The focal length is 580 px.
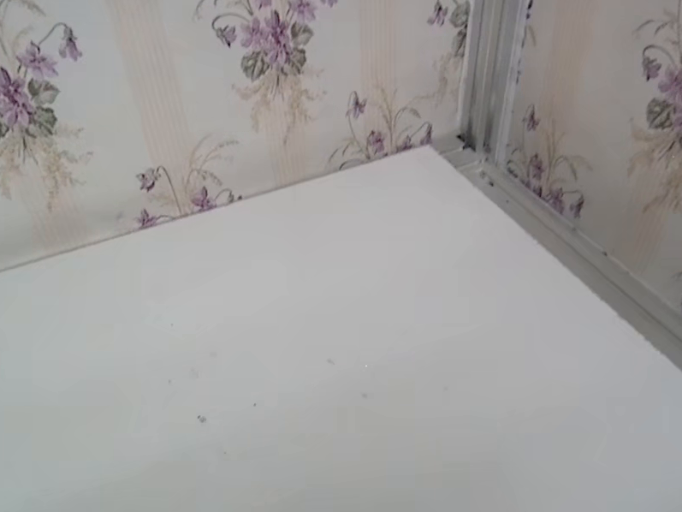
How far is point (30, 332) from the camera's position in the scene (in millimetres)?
424

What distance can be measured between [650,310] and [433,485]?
25.0 centimetres

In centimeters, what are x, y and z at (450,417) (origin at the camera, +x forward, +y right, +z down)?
(35.5, 6.9, 9.6)

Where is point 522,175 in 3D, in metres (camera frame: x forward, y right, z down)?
(0.625, 0.192, -0.077)

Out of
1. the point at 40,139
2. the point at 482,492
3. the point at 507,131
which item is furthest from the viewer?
the point at 507,131

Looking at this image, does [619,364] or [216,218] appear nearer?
[619,364]

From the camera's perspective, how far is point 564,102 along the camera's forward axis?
550 millimetres

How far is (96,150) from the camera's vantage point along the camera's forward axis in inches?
20.86

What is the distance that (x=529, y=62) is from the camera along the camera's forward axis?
581 mm

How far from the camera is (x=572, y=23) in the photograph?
1.711ft

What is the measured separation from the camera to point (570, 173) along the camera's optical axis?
22.06 inches

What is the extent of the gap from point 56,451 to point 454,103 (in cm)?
52.4

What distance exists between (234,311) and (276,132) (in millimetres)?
224

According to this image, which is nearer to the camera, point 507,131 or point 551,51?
point 551,51

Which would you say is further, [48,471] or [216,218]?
[216,218]

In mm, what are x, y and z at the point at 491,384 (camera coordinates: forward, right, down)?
(375, 99, 80)

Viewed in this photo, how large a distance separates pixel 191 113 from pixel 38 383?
0.271 metres

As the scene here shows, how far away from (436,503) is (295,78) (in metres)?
0.406

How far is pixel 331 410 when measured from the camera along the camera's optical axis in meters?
0.361

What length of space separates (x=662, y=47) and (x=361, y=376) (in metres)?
0.321

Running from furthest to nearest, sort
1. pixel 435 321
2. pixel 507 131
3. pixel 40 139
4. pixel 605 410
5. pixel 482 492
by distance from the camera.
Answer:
pixel 507 131 > pixel 40 139 > pixel 435 321 > pixel 605 410 > pixel 482 492

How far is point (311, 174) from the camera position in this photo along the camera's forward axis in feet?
2.086

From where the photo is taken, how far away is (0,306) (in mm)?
444
